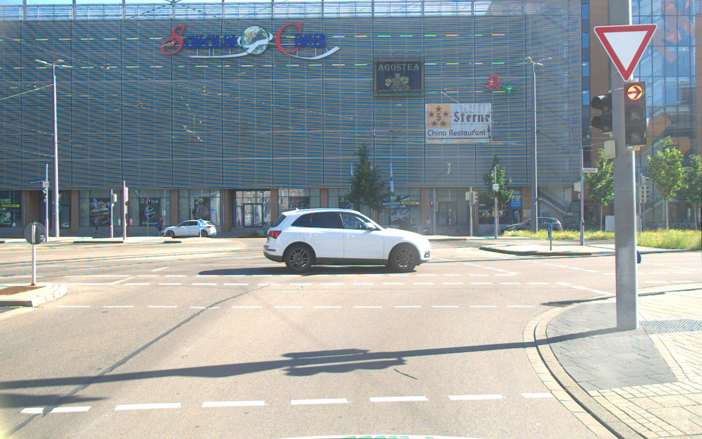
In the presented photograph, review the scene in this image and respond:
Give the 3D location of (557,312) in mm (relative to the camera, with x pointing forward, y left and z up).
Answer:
(9713, -3294, -1521)

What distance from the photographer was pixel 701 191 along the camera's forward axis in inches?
2197

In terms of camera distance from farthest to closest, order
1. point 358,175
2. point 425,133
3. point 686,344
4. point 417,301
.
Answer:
point 425,133, point 358,175, point 417,301, point 686,344

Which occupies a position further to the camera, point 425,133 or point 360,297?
point 425,133

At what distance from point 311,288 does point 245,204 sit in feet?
178

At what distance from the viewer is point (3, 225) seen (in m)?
63.4

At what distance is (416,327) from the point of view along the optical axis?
8.30 metres

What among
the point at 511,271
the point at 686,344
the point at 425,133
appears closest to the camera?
the point at 686,344

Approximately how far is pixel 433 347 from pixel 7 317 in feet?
20.1

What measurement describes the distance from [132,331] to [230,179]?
5634cm

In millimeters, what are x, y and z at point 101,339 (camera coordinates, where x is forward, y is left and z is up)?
(7164, 3101, -1432)

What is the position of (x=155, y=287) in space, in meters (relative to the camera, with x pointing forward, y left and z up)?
(12.09, 4.11, -1.40)

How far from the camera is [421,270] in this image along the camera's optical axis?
16.1 meters

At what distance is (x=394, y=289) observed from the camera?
1226 centimetres

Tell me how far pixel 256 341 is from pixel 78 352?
6.56ft

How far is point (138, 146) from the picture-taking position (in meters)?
63.0

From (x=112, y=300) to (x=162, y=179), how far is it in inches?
2178

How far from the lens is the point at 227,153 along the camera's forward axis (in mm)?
62948

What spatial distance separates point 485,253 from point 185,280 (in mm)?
12899

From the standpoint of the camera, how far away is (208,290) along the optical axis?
39.0 ft

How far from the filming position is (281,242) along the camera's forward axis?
614 inches

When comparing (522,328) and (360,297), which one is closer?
(522,328)

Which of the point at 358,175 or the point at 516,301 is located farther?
the point at 358,175
